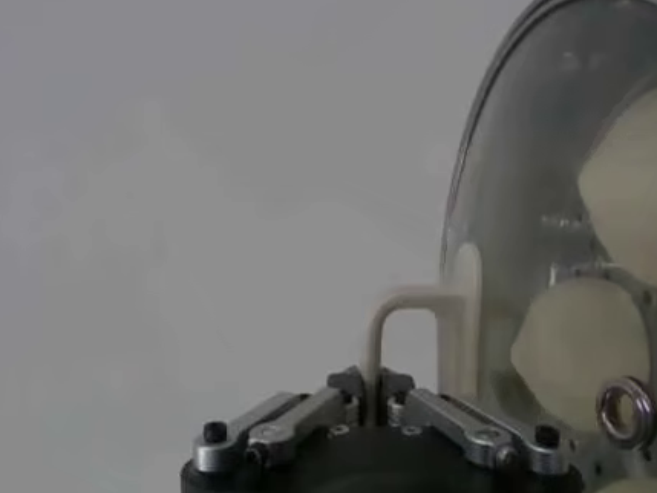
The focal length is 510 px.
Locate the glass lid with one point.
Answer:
(567,175)

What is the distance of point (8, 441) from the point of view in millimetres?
463

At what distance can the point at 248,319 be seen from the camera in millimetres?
471

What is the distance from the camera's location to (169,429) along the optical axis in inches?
18.33

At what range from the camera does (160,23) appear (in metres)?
0.474

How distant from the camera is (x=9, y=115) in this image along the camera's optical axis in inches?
18.80

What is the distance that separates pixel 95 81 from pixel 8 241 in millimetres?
169

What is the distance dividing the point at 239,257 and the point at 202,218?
0.050 metres

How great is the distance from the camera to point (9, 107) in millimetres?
478

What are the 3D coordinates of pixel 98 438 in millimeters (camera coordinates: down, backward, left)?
(178, -465, 213)

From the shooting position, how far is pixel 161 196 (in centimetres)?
47.2

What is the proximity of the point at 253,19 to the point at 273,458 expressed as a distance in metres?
0.429

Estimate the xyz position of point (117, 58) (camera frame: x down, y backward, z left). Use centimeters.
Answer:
(-17.5, -47.7, 19.7)

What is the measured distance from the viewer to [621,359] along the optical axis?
0.799 ft

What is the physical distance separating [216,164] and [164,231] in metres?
0.079
